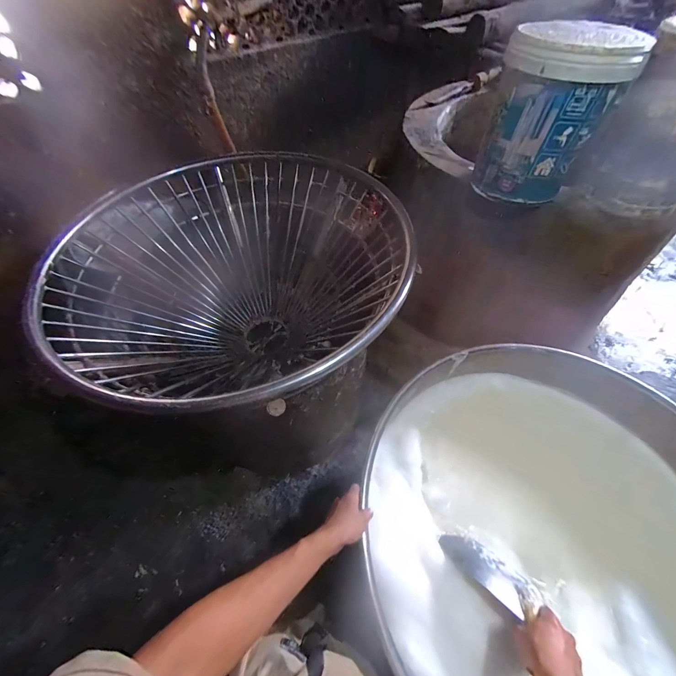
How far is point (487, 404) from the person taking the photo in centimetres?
82.9

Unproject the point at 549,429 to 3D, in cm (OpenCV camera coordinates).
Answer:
(54.9, 23.8, 79.4)

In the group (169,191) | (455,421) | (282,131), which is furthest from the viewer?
(282,131)

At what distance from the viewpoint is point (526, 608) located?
1.655ft

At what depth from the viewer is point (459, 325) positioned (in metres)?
1.374

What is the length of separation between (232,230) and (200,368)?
499mm

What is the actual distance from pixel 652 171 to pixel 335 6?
1.532 metres

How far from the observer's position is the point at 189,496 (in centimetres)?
70.1

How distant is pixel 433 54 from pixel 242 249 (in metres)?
1.560

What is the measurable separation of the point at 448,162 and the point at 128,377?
1.199 meters

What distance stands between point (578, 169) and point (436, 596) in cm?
120.6

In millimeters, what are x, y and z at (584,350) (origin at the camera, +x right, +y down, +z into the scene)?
(1288, 63, 1601)

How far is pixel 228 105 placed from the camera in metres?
1.369

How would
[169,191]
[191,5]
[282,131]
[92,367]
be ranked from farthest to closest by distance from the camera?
1. [282,131]
2. [191,5]
3. [169,191]
4. [92,367]

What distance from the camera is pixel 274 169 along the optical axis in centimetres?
98.0

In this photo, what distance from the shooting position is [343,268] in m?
0.958

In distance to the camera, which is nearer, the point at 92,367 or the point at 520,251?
the point at 92,367

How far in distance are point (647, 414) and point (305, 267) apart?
3.285ft

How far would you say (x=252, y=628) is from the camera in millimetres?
356

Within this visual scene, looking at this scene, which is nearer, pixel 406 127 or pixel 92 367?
pixel 92 367

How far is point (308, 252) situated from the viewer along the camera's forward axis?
3.449 feet

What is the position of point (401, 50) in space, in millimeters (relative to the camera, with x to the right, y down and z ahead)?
(337, -1529, 1627)

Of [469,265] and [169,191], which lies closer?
[169,191]
